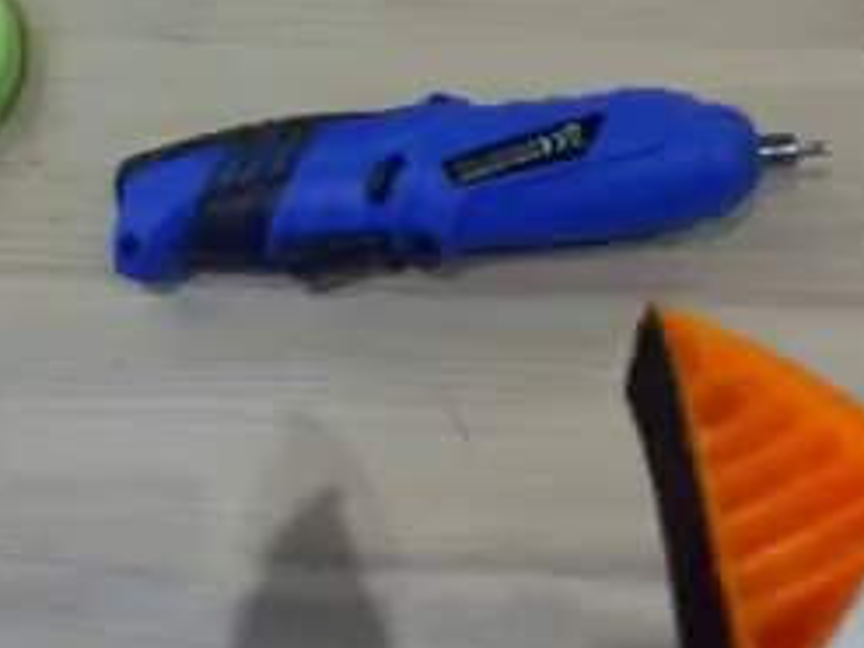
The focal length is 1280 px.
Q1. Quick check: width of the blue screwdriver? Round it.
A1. 5 cm

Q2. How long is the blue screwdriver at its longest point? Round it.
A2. 22 cm

